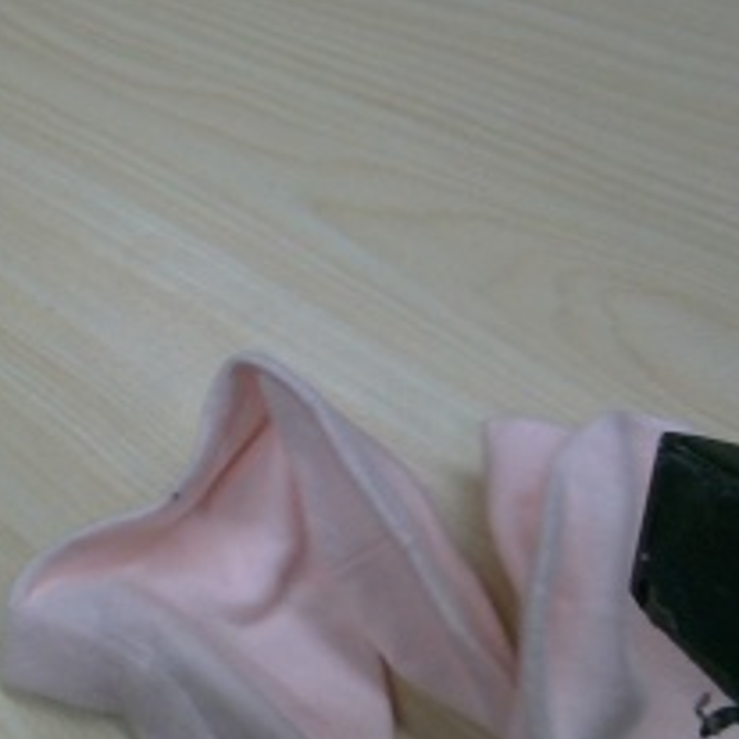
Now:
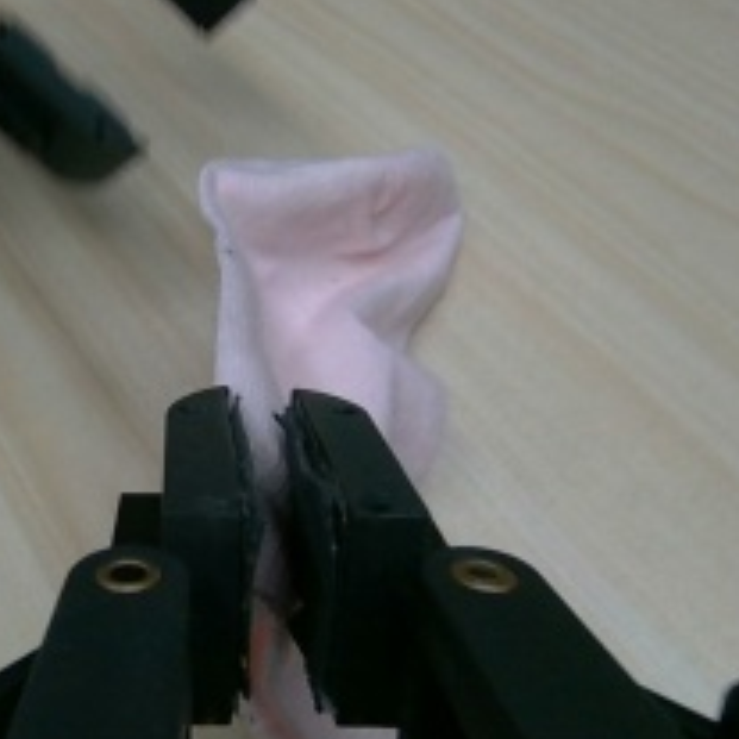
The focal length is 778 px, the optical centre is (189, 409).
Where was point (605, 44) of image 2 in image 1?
[180, 35]
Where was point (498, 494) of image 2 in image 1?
[98, 443]
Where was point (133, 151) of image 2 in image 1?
moved
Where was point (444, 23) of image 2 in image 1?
[45, 50]
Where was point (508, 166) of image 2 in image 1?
[101, 161]
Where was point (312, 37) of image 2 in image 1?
out of view
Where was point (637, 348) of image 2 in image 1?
[210, 288]
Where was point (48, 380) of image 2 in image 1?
out of view
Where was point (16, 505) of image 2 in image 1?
out of view
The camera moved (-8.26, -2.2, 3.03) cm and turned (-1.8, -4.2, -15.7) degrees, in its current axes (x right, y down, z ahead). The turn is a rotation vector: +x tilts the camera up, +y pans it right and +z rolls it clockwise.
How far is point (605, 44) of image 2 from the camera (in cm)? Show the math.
In image 1: (180, 35)
Lens distortion: small
Without the rotation = (180, 35) rotated by (1.8, 4.2, 15.7) degrees = (344, 22)
Disparity in x = 344 − 605 = -261 px
Pixels from centre = 344 − 189 = 155 px
Depth = (focal length × move right − pixels from centre × move ahead) ÷ disparity = (778 × (-8.26) − 155 × 3.03) ÷ (-261) = (-6426.28 − 469.65) ÷ (-261) = -6895.93 ÷ (-261) = 26.4 cm
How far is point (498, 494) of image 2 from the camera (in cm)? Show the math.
In image 1: (98, 443)
Lens distortion: small
Without the rotation = (98, 443) rotated by (1.8, 4.2, 15.7) degrees = (152, 401)
Disparity in x = 152 − 498 = -346 px
Pixels from centre = 152 − 189 = -37 px
Depth = (focal length × move right − pixels from centre × move ahead) ÷ disparity = (778 × (-8.26) − (-37) × 3.03) ÷ (-346) = (-6426.28 − (-112.11)) ÷ (-346) = -6314.17 ÷ (-346) = 18.2 cm
